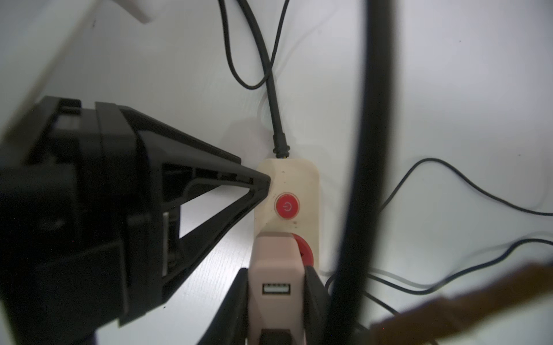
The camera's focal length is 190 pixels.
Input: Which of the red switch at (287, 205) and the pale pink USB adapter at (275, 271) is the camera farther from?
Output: the red switch
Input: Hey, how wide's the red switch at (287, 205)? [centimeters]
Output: 1.7 centimetres
